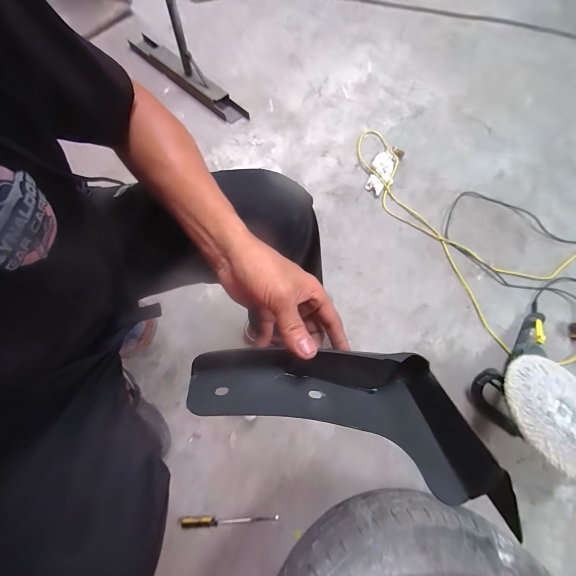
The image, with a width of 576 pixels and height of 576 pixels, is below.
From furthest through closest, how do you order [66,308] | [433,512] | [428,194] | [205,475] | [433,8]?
[433,8] → [428,194] → [205,475] → [433,512] → [66,308]

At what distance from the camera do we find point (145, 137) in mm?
293

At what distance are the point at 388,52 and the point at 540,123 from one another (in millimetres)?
753

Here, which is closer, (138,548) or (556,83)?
(138,548)

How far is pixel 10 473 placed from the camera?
0.871ft

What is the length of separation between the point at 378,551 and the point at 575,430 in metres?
0.463

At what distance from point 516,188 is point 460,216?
23.3cm

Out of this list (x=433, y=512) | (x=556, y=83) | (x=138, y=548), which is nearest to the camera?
(x=138, y=548)

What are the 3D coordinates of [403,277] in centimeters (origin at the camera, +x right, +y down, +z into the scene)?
(36.7, -3.3, 84.0)

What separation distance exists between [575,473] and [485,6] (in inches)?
76.74

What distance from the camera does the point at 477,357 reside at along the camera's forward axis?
75.4cm

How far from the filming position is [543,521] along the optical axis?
2.068 feet

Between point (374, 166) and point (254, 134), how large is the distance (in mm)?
482

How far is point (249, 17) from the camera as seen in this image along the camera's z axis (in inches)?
49.46

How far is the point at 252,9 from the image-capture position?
128.4 centimetres

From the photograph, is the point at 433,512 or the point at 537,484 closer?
the point at 433,512

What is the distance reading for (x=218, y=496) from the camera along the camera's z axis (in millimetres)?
619

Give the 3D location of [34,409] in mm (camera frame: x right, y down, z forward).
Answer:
(-294, 141, 307)

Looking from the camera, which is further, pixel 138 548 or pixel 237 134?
pixel 237 134

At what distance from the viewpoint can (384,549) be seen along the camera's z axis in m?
0.448

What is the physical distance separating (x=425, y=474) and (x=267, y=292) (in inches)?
7.59

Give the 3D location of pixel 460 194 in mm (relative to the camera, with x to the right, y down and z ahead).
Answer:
(619, -334, 949)

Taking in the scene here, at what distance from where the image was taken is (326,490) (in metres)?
0.644
